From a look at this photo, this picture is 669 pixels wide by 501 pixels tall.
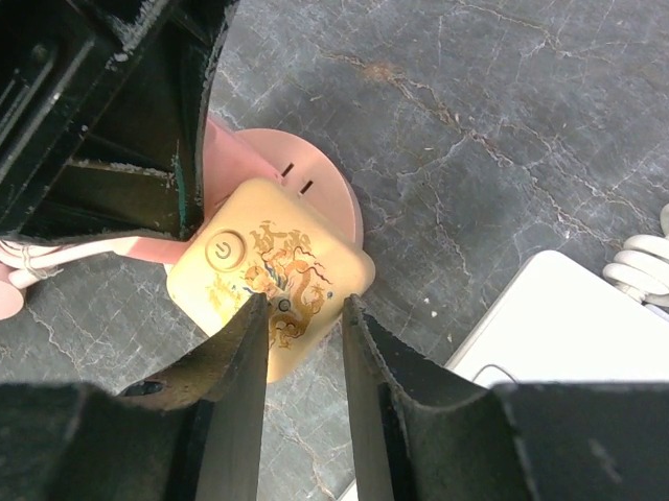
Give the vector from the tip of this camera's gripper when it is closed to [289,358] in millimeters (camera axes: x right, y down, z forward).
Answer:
(-6, 19, 3)

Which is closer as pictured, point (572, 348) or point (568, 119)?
point (572, 348)

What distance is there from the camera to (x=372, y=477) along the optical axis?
7.8cm

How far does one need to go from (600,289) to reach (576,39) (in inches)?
5.19

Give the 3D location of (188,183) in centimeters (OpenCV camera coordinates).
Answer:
(-4.8, -2.2, 14.5)

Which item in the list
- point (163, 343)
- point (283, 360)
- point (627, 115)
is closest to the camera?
point (283, 360)

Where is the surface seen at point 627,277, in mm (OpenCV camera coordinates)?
(118, 11, 188)

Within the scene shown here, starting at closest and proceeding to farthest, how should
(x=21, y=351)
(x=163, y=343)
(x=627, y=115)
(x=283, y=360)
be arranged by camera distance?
(x=283, y=360)
(x=627, y=115)
(x=163, y=343)
(x=21, y=351)

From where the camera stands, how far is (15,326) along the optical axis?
279 millimetres

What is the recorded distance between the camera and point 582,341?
7.13 inches

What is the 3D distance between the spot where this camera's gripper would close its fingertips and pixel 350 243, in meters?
0.025

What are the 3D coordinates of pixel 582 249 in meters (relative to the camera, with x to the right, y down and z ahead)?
(0.115, 0.000, 0.215)

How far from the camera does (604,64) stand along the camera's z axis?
22.6cm

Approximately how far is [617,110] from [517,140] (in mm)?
46

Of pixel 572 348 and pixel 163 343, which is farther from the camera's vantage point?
pixel 163 343

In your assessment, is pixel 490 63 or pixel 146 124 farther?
pixel 490 63

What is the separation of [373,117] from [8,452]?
239 millimetres

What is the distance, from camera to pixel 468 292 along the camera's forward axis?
0.223 m

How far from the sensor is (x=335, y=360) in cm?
23.2

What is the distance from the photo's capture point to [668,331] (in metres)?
0.175

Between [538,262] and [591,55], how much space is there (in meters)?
0.116

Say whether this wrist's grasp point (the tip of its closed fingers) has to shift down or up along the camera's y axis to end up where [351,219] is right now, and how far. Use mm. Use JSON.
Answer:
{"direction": "up", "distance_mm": 32}

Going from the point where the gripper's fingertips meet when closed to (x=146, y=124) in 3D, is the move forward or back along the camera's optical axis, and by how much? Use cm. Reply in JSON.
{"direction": "back", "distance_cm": 3.2}

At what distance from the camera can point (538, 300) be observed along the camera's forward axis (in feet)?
0.614

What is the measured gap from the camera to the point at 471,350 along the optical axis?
0.623ft

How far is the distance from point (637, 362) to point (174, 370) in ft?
0.566

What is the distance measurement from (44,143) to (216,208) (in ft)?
0.260
